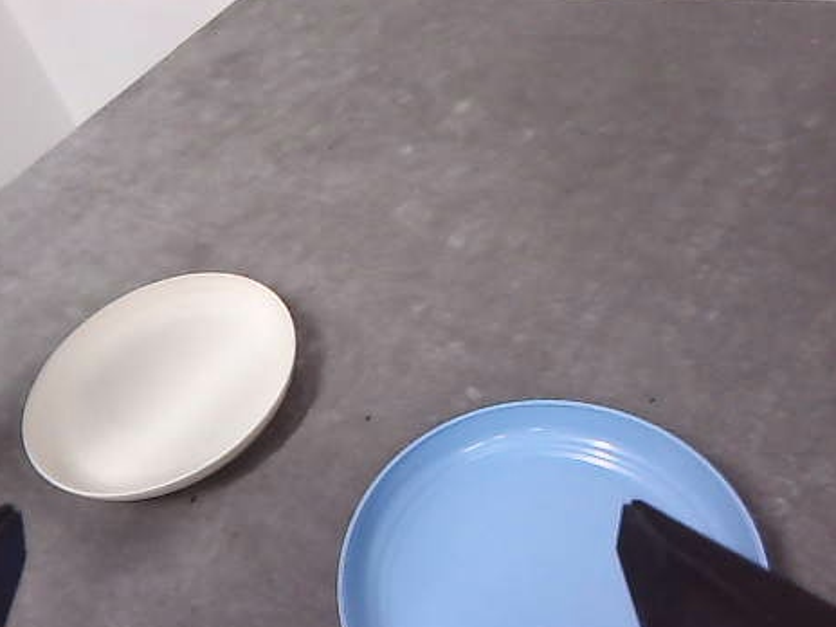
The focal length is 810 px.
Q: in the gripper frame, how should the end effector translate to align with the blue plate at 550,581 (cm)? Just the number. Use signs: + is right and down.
[11.3, 18.9]

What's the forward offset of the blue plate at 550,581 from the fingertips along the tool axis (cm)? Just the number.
22.8

